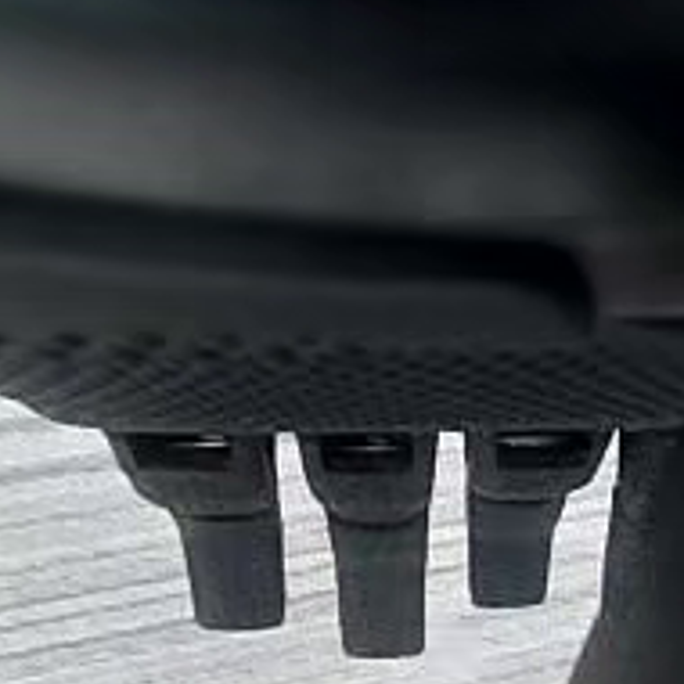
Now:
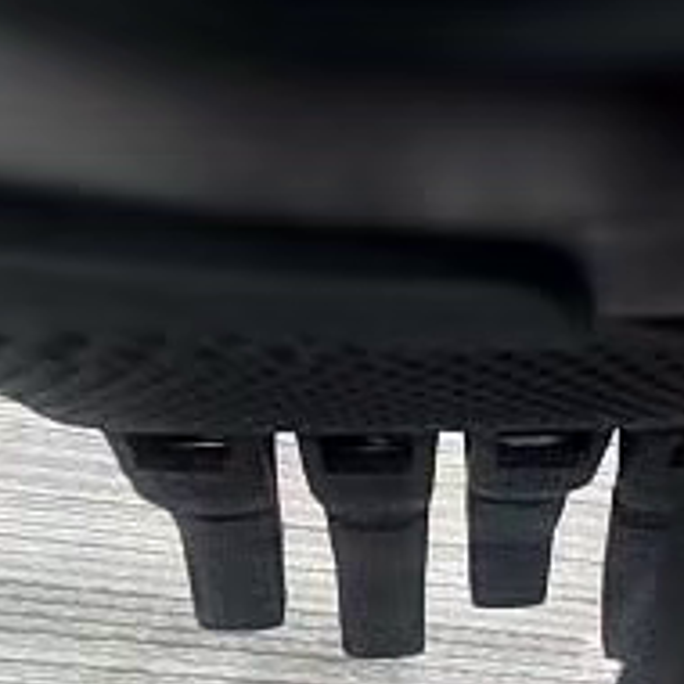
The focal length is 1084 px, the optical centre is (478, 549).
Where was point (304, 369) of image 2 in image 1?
on the gripper
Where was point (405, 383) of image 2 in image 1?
on the gripper
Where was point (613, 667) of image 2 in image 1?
out of view
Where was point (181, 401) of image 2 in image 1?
on the gripper
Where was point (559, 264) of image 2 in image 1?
on the gripper
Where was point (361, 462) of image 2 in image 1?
on the gripper
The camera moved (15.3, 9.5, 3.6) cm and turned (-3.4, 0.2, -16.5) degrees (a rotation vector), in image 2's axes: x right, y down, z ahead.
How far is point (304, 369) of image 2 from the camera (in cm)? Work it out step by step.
Match in image 1: it moves with the camera, so can't triangulate
Depth ≈ 8.2 cm
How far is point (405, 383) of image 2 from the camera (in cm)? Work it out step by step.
Match in image 1: it moves with the camera, so can't triangulate
Depth ≈ 8.5 cm
